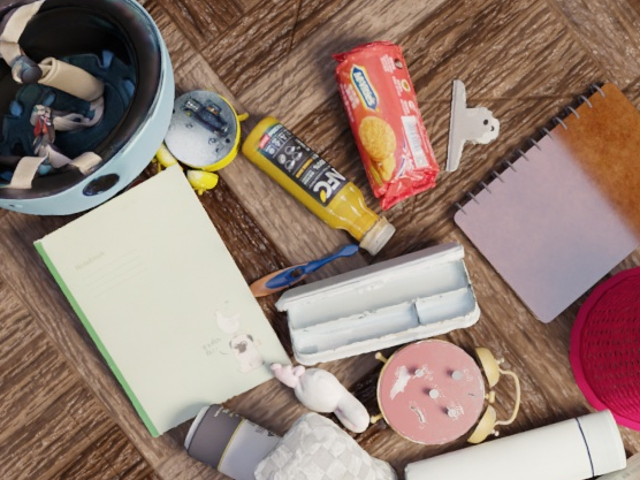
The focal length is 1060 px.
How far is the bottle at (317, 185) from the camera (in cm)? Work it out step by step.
Edges: (251, 129), (387, 242)
Physical span ≈ 19.4 cm
Apparent span = √((387 - 251)² + (242 - 129)²) = 177 px
Depth = focal length × physical span / apparent span = 1060 × 19.4 / 177 = 116.2 cm
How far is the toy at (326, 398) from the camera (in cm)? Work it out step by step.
Edges: (270, 365), (370, 420)
Physical span ≈ 12.4 cm
Apparent span = √((370 - 270)² + (420 - 365)²) = 114 px
Depth = focal length × physical span / apparent span = 1060 × 12.4 / 114 = 115.3 cm
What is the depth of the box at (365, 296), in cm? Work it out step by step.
Edges: (289, 331), (471, 283)
Physical span ≈ 20.0 cm
Apparent span = √((471 - 289)² + (331 - 283)²) = 188 px
Depth = focal length × physical span / apparent span = 1060 × 20.0 / 188 = 112.8 cm
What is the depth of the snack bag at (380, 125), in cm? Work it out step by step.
Edges: (361, 45), (409, 197)
Physical span ≈ 17.2 cm
Apparent span = √((409 - 361)² + (197 - 45)²) = 159 px
Depth = focal length × physical span / apparent span = 1060 × 17.2 / 159 = 114.7 cm
